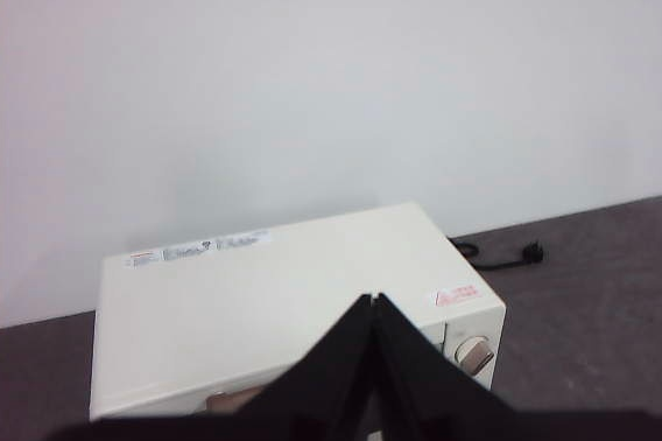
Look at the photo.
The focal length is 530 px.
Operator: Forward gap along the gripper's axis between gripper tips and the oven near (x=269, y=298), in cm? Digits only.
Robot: 33.4
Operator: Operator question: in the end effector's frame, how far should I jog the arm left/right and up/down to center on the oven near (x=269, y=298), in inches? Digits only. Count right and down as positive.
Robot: -3.9, 7.4
